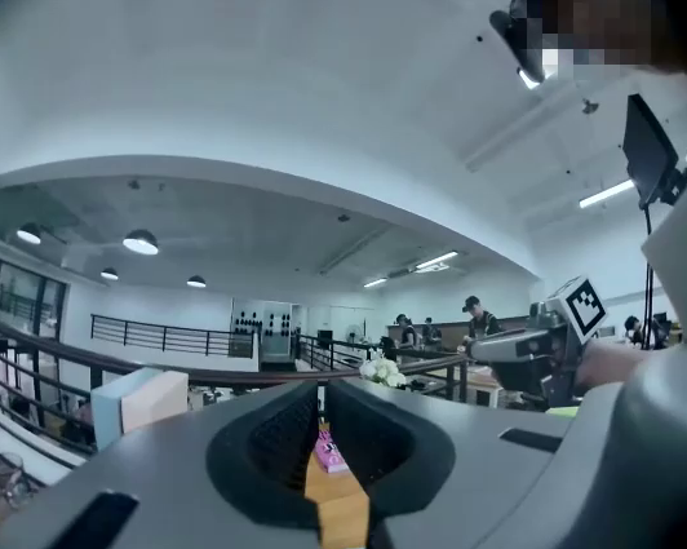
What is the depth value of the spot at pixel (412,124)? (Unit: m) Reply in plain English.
In camera coordinates, the spot at pixel (412,124) has a depth of 2.073 metres.
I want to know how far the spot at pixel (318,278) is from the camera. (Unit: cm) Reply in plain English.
In camera coordinates, the spot at pixel (318,278) has a depth of 606.0 centimetres.
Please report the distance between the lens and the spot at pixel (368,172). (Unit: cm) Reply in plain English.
The spot at pixel (368,172) is at a depth of 144.5 centimetres.
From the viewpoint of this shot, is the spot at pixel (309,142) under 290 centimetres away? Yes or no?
Yes.
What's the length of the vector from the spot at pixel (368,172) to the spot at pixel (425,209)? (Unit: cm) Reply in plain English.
The actual distance between the spot at pixel (368,172) and the spot at pixel (425,209) is close to 59.7 centimetres.
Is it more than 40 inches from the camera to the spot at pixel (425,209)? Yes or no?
Yes.
